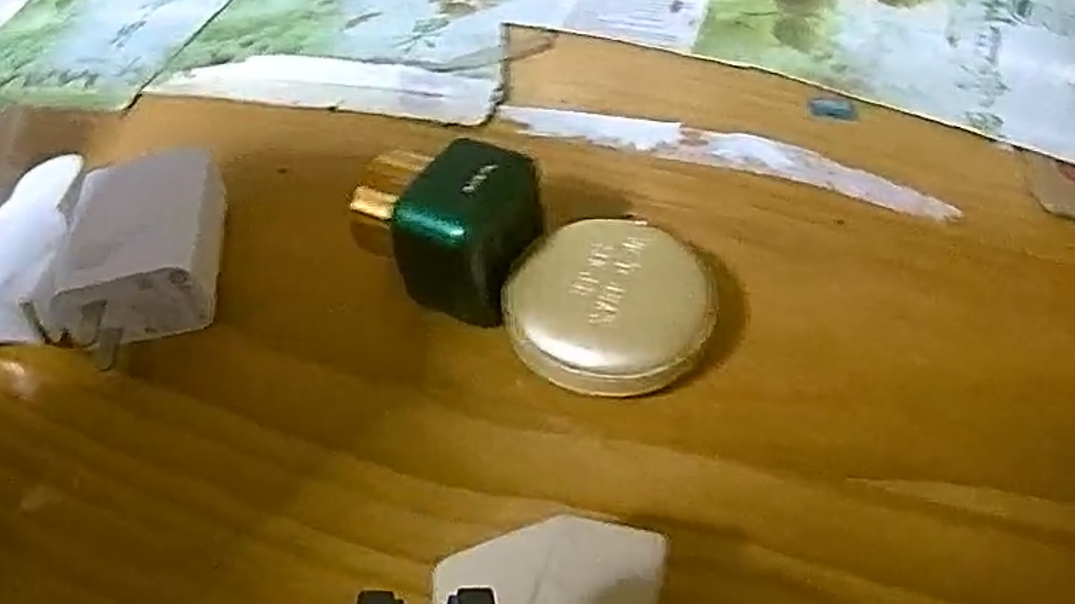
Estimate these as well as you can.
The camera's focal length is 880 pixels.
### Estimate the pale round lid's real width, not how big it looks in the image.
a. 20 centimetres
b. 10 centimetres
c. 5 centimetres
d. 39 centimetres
c.

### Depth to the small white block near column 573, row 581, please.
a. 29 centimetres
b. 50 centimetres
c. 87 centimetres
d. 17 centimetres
d.

